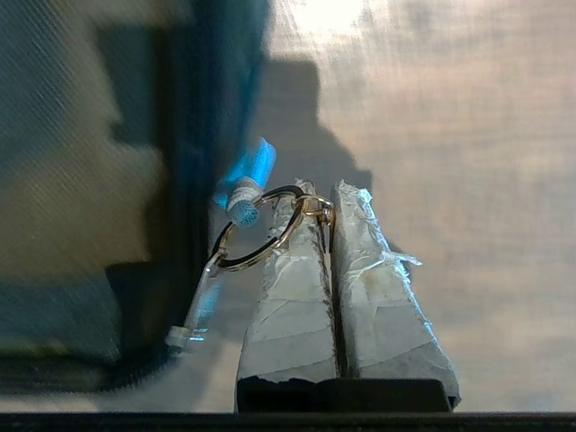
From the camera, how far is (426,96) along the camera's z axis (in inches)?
9.50

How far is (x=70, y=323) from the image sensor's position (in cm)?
31.5

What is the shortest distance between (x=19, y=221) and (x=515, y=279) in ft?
1.23

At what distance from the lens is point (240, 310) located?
310 mm

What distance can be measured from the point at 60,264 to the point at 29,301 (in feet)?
0.16

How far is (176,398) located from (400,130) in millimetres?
301

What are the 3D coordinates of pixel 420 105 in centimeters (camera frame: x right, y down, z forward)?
(8.3, -6.9, 24.4)

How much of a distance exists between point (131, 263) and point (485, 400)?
0.34 meters

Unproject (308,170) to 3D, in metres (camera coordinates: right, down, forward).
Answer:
(0.014, -0.030, 0.262)

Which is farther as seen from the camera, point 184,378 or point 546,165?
point 184,378

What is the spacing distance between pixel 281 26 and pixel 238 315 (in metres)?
0.21

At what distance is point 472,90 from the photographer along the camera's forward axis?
0.24 meters

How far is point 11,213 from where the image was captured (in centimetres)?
27.3

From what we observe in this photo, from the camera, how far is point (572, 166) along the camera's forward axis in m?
0.26

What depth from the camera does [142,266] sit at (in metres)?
0.29

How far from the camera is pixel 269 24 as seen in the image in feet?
0.73

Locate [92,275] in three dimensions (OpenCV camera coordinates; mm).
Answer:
(-150, 45, 296)

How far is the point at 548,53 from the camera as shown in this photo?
0.23m

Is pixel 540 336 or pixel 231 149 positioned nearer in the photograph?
pixel 231 149

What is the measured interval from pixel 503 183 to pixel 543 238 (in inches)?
2.35
